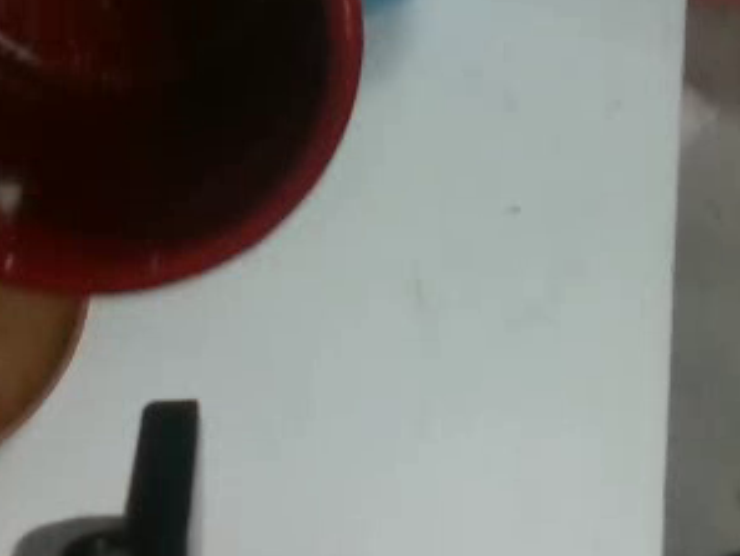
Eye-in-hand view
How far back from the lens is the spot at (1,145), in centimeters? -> roughly 31.1 cm
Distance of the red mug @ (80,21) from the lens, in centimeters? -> roughly 32.8 cm
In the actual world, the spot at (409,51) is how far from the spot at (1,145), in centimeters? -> roughly 29.6 cm
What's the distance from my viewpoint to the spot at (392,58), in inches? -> roughly 22.9 in
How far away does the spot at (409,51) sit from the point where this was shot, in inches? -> roughly 23.0 in
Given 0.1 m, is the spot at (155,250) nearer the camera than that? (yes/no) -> no
